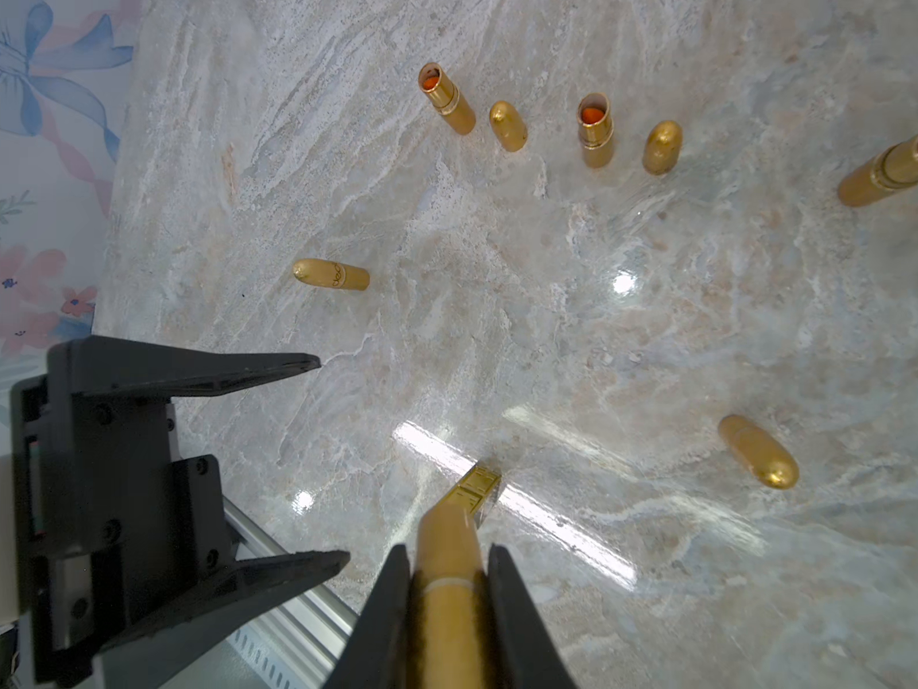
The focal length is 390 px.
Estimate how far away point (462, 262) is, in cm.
29.6
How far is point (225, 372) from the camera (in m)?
0.148
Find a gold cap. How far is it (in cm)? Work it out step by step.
Location: (506, 123)
Opposite edges: (495, 103), (521, 147)
Size in the image = √((521 − 495)² + (147 − 103)²) = 51 px
Physical size ≈ 3.5 cm
Distance = focal length × physical size / size in the image = 390 × 3.5 / 51 = 26.8 cm
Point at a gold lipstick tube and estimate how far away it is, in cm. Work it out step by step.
Location: (446, 96)
Opposite edges: (422, 67), (471, 130)
Size in the image = √((471 − 422)² + (130 − 67)²) = 80 px
Physical size ≈ 5.3 cm
Distance = focal length × physical size / size in the image = 390 × 5.3 / 80 = 25.8 cm
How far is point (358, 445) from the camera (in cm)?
34.4
